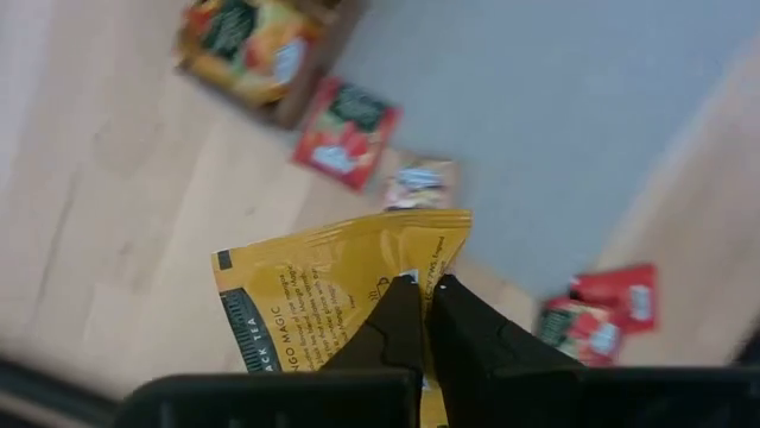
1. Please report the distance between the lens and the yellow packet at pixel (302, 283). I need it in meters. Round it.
0.11 meters.
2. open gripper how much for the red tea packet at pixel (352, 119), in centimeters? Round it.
6 centimeters.
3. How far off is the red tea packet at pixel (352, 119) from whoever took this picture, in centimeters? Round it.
31 centimeters.
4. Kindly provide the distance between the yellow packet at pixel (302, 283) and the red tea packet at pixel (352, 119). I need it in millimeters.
229 millimeters.
